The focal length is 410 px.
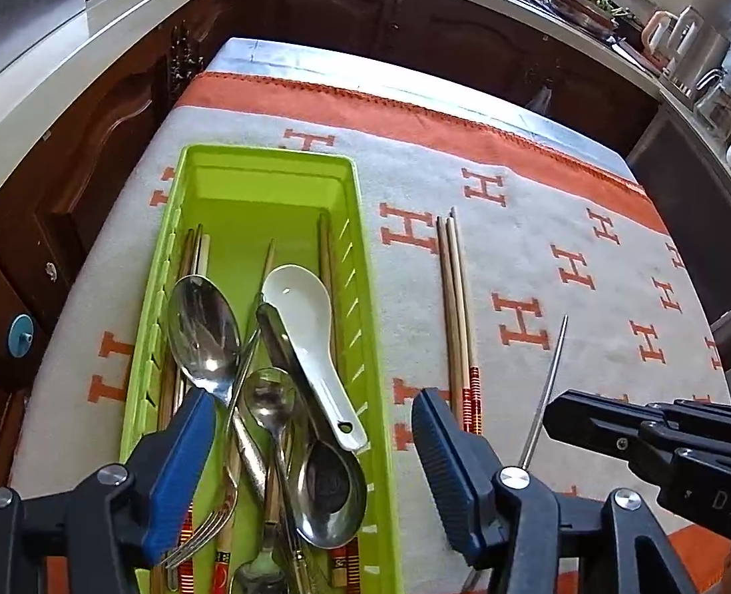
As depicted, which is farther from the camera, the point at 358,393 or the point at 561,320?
the point at 561,320

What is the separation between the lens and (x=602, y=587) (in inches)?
2.14

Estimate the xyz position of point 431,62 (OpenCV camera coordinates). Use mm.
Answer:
(171, -548, 845)

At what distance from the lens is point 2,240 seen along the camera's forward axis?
0.662ft

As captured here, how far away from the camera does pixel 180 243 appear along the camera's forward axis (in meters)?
0.237

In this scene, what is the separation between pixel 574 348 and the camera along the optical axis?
303 mm

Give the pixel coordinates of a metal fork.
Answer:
[547,395]

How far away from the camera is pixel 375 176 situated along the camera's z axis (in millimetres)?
345

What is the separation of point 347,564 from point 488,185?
0.349 meters

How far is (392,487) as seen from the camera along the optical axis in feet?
0.535

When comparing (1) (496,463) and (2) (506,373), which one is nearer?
(1) (496,463)

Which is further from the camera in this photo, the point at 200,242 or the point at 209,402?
the point at 200,242

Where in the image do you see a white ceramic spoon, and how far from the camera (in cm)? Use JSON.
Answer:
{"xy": [304, 309], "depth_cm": 23.9}

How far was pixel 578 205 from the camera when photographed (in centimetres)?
42.8

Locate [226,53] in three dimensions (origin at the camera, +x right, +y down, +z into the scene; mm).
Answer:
(-164, -306, 425)

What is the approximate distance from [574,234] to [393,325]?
255 millimetres

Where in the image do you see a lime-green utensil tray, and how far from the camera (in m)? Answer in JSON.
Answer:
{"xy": [204, 176], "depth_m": 0.263}

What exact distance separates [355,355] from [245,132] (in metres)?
0.234

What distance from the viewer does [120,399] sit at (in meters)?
0.188

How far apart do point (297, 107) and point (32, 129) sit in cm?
25.5
